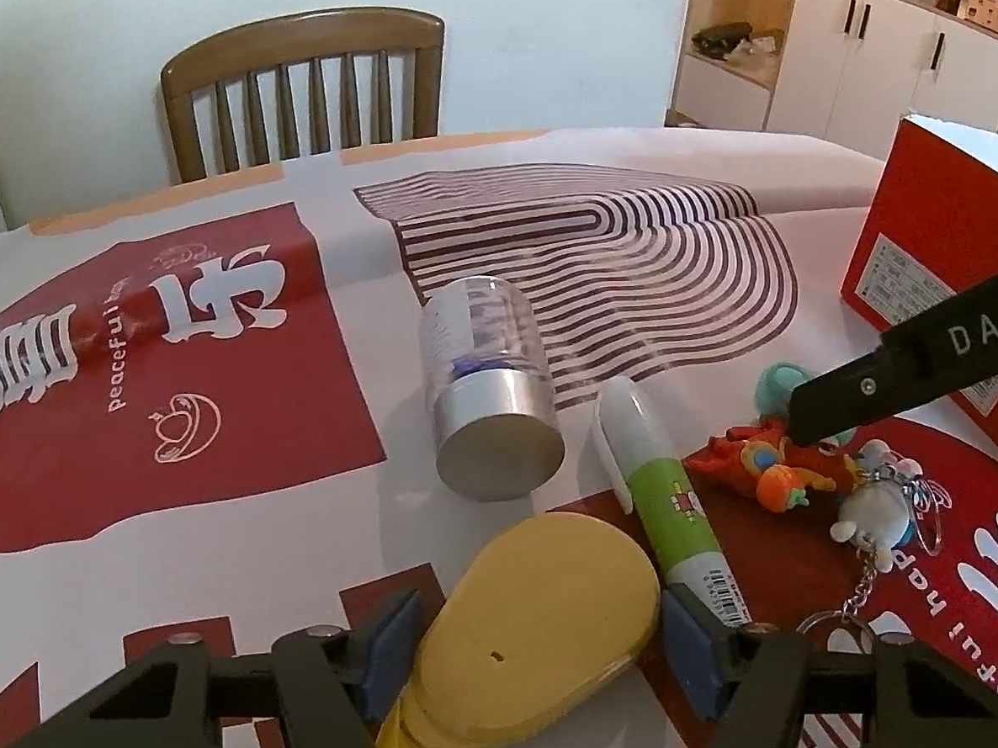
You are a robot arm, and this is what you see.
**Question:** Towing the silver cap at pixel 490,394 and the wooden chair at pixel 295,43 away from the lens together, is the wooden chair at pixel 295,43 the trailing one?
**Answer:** no

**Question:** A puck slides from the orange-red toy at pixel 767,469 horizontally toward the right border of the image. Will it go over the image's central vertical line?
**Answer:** no

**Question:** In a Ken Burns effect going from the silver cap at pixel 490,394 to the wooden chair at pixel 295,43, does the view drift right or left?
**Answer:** left

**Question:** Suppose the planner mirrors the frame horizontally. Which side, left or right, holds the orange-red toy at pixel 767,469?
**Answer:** left

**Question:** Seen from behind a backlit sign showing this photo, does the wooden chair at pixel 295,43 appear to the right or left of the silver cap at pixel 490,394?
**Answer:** right

